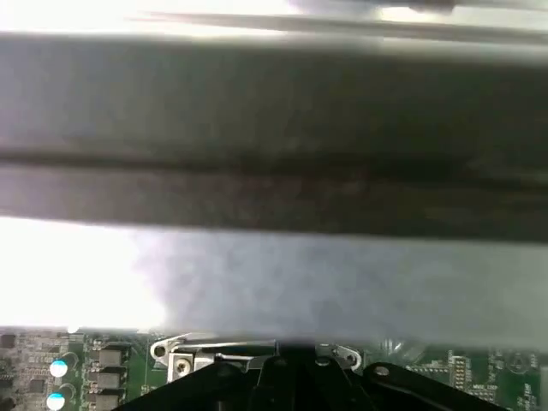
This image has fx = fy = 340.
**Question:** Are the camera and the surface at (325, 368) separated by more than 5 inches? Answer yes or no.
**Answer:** no

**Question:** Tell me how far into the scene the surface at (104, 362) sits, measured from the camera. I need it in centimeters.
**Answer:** 15.9

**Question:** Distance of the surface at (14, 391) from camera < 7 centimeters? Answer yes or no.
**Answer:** no

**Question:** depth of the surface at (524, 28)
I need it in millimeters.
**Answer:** 202

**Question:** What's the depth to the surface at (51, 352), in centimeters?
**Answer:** 16.4

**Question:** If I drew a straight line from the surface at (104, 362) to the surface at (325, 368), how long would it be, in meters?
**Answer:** 0.113

